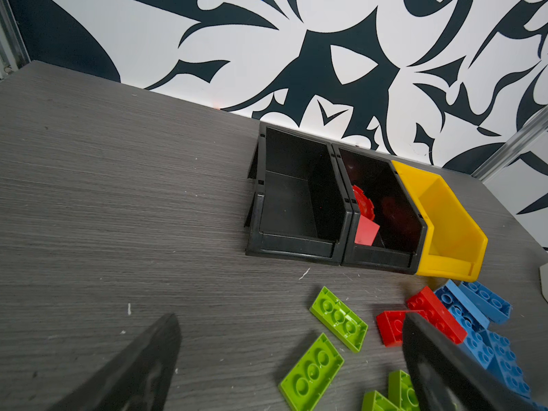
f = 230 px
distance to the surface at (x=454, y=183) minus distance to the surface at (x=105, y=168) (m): 0.322
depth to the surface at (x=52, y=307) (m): 0.211
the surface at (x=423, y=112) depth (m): 0.572
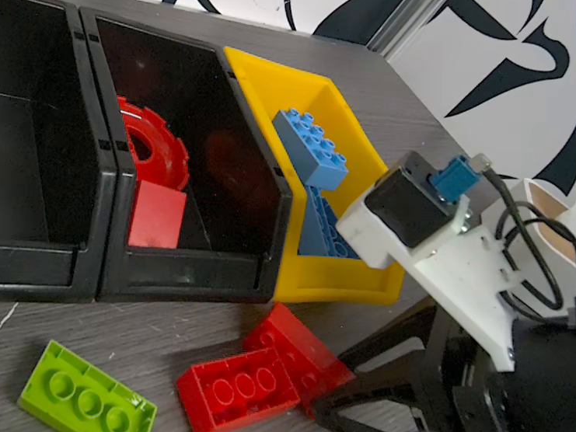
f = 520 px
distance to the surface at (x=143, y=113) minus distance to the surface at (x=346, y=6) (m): -0.439
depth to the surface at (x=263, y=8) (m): 0.732
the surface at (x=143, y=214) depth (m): 0.303
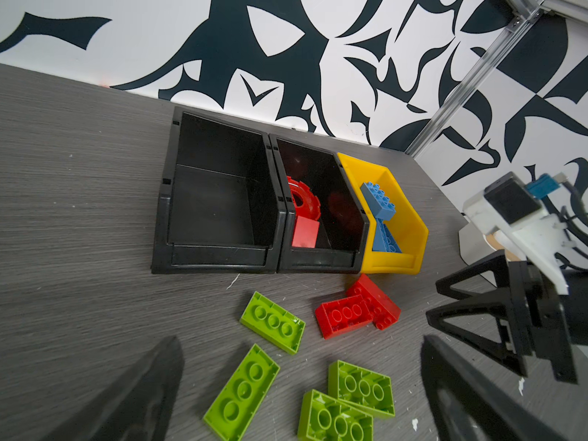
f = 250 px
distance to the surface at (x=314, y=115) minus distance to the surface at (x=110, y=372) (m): 0.424
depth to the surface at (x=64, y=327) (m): 0.200
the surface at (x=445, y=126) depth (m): 0.787
